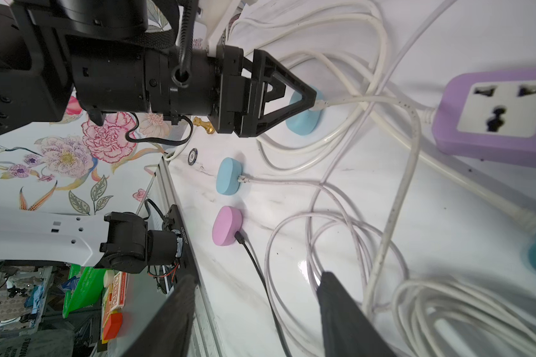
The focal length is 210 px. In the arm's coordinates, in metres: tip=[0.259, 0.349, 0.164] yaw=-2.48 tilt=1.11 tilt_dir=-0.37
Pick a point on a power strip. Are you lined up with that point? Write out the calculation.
Power strip: pixel (498, 119)
Spot straight below the gripper: (369, 282)
Error right in the image ≈ 0.104 m
Error up in the image ≈ 0.090 m
Image right, in the arm's axes = (cos(yaw), sin(yaw)) = (cos(-2.48), sin(-2.48)) = (-0.789, -0.614)
Image up, in the arm's axes = (-sin(yaw), cos(yaw)) = (0.614, -0.789)
Move = error right × image right + error up × image up = 0.104 × (-0.789, -0.614) + 0.090 × (0.614, -0.789) = (-0.027, -0.135) m
New position = tip + move = (0.259, 0.349) + (-0.027, -0.135) = (0.232, 0.214) m
Length of the move = √((-0.027)² + (-0.135)²) = 0.138 m
Lined up (within 0.02 m)? 0.138 ≥ 0.02, so no
